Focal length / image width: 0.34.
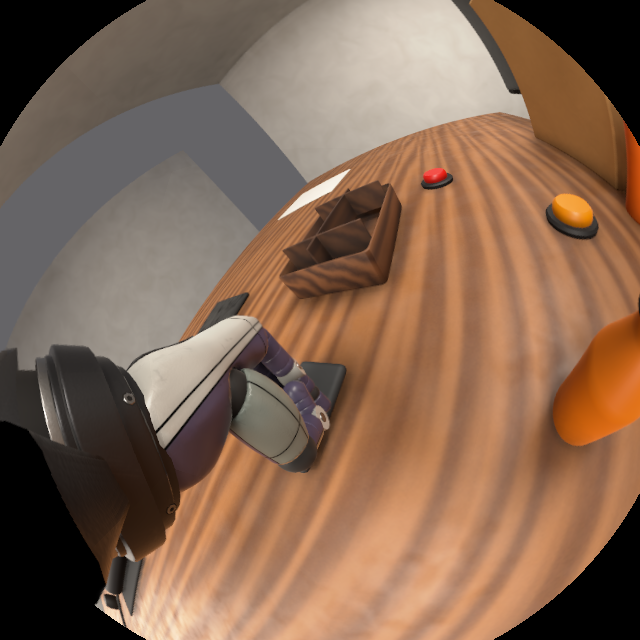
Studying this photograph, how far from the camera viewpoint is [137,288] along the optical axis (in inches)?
107.40

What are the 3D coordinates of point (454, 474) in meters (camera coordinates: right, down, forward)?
(0.091, 0.104, 0.102)

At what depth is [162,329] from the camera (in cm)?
305.9

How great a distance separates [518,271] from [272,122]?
3.711 meters

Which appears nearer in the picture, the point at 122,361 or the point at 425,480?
the point at 425,480

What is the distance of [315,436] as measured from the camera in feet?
0.345

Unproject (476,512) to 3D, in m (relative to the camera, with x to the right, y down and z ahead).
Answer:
(0.100, 0.123, 0.075)

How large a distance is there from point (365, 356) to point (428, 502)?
5.81 inches

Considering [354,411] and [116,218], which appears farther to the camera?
[116,218]

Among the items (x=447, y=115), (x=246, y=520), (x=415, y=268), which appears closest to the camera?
(x=246, y=520)

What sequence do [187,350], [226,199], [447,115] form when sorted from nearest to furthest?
[187,350] → [447,115] → [226,199]

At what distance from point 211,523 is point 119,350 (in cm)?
381.3

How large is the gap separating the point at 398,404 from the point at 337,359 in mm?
89

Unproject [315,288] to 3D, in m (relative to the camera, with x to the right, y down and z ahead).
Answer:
(-0.007, -0.046, 0.318)

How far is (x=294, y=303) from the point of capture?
0.366 m

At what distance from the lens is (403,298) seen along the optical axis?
23.1 cm

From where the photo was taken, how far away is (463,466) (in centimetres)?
10.2

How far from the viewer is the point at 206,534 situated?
0.157 metres

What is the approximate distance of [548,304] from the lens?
0.116 m

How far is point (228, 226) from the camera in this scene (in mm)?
4101

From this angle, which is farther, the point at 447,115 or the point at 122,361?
the point at 122,361

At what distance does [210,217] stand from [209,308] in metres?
4.116

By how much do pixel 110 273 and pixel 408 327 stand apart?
4149 millimetres
